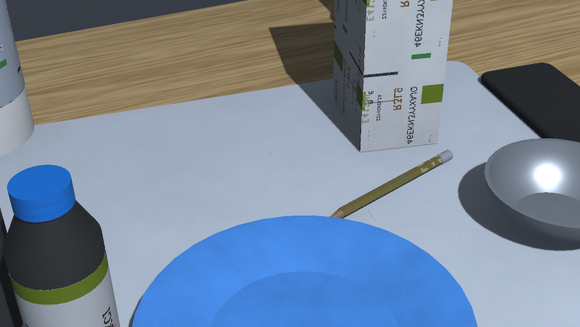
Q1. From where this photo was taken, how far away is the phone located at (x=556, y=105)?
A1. 25.5 inches.

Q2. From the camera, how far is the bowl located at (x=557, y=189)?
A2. 21.8 inches.

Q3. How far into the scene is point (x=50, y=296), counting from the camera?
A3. 15.1 inches.

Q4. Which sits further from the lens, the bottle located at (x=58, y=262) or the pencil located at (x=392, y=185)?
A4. The pencil.

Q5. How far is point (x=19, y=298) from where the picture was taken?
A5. 15.5 inches.

